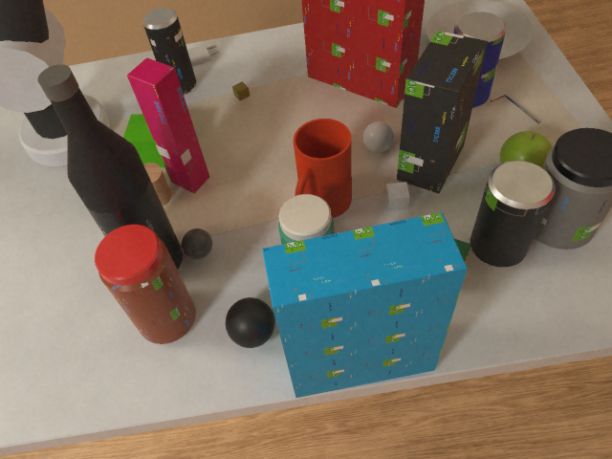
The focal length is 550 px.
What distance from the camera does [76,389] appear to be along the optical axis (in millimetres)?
612

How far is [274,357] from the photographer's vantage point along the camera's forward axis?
620 millimetres

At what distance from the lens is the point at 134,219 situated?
1.921ft

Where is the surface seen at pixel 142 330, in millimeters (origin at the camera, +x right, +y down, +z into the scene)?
(-187, 115, 609)

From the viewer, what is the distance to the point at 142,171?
22.52 inches

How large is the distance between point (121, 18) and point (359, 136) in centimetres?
64.5

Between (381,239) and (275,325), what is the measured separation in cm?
24.0

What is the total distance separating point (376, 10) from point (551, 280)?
0.406 m

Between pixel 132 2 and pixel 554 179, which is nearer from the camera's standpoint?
pixel 554 179

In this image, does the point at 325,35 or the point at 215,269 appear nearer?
the point at 215,269

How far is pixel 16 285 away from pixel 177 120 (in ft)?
1.012

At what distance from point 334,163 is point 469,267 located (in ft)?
0.680

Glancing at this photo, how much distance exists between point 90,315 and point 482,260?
48.6 centimetres

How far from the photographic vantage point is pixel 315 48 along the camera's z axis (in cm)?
84.3

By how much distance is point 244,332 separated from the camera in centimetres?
58.8

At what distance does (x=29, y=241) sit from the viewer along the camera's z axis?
743 mm

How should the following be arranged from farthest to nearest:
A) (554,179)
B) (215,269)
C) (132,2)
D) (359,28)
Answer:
(132,2)
(359,28)
(215,269)
(554,179)

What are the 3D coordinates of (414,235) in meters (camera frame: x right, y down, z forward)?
(0.088, 0.005, 0.450)

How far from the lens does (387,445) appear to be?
1152mm

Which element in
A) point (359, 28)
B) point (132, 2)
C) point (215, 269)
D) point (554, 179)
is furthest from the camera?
point (132, 2)

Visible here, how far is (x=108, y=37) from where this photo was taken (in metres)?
1.161

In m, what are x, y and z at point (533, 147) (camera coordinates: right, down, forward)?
(0.281, -0.102, 0.699)

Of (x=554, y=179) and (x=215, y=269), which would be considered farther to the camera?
(x=215, y=269)
